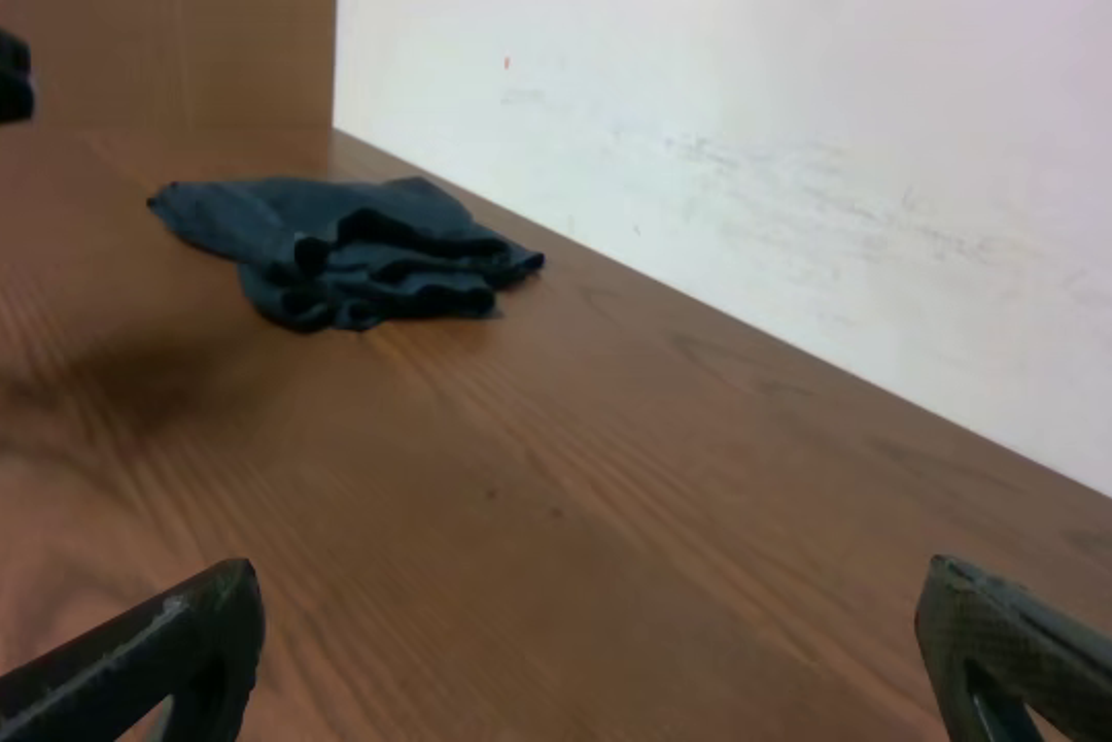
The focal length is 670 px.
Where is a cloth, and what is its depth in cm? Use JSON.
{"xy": [359, 254], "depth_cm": 51.1}
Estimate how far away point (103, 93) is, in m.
0.79
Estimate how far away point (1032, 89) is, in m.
0.48
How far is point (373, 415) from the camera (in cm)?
41.9
